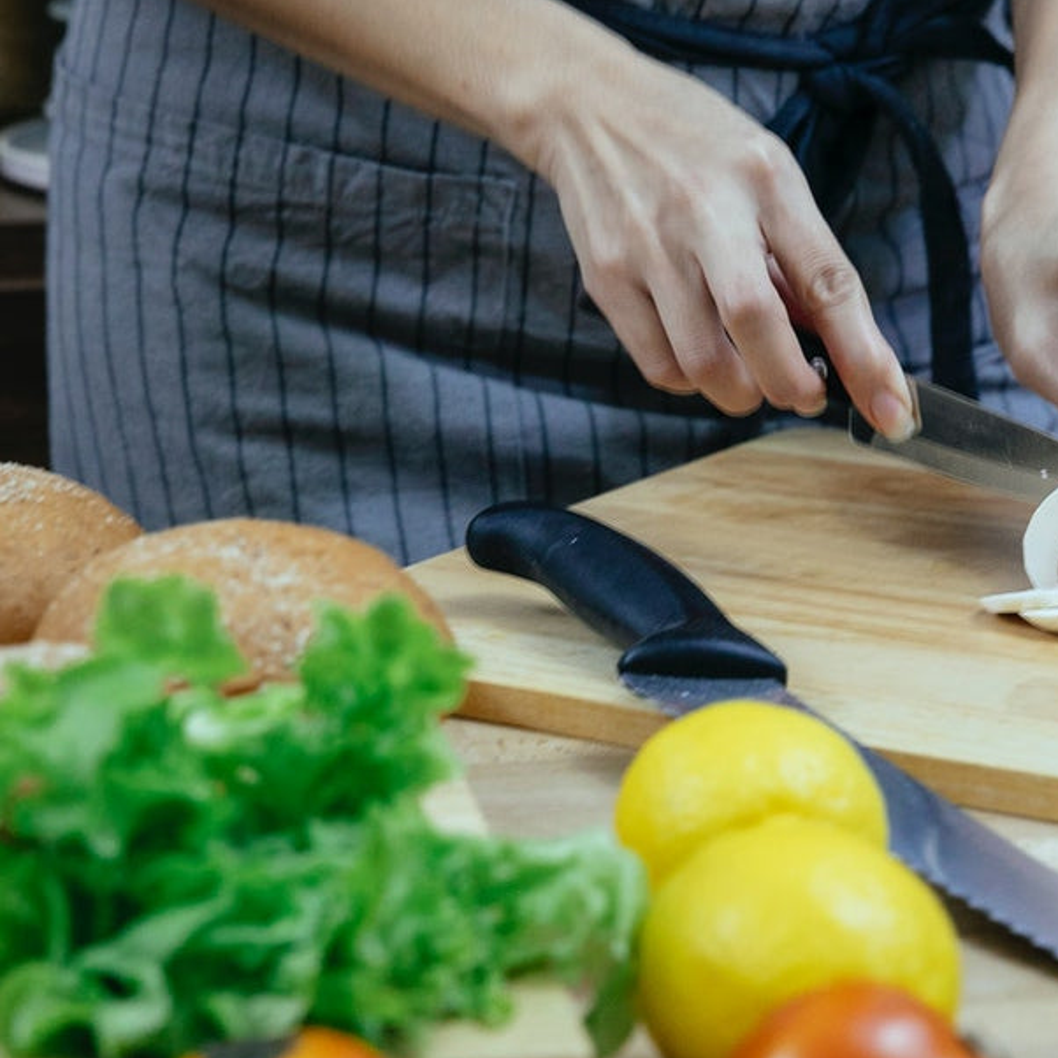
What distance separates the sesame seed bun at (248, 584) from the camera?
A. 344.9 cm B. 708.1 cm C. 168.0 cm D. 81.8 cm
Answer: D
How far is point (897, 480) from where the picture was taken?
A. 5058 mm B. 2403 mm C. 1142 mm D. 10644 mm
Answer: C
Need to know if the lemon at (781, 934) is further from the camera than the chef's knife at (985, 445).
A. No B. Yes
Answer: A
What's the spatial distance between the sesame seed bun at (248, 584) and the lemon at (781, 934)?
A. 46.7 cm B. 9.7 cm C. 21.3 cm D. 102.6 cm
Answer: C
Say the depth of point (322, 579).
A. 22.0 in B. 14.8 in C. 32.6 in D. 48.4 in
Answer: C
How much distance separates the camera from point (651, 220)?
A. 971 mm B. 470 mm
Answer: A
